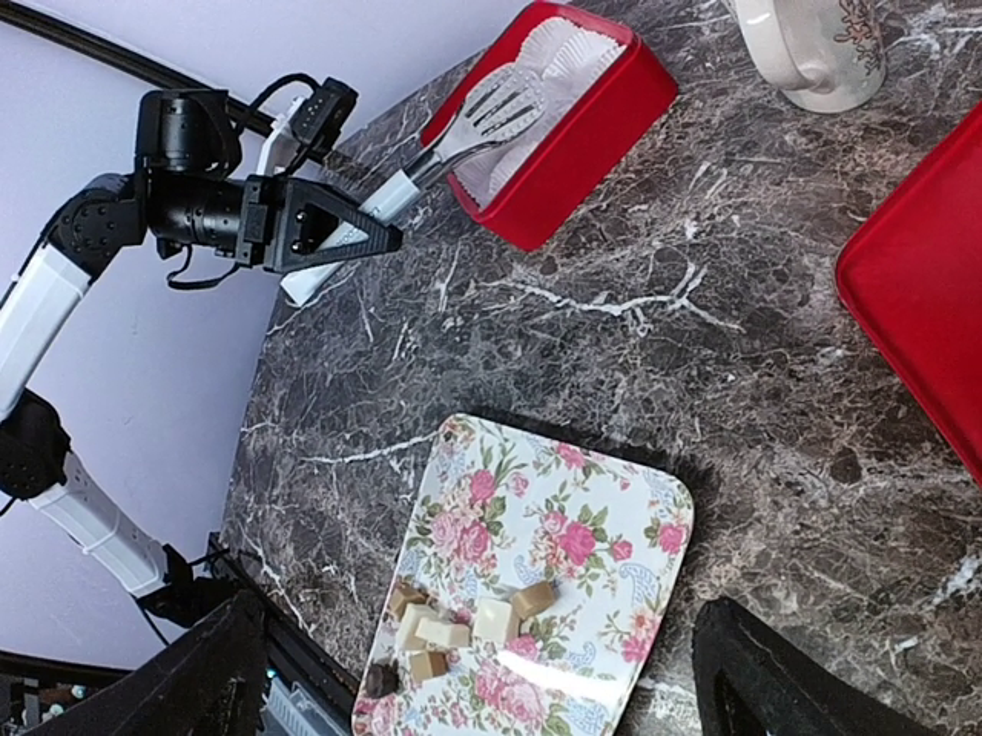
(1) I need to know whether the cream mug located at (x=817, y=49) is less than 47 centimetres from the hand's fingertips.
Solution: yes
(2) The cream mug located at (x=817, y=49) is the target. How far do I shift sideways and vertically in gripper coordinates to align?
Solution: right by 17 centimetres; up by 15 centimetres
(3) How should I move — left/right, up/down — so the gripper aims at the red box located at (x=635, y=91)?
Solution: right by 11 centimetres; up by 12 centimetres
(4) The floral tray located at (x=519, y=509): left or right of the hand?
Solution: right
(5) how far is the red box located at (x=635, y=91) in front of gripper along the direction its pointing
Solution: 31 centimetres
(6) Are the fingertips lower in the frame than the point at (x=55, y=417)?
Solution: yes
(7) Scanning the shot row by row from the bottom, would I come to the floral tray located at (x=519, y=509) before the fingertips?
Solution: no
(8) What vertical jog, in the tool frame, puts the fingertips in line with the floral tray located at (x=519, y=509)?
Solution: down by 14 centimetres
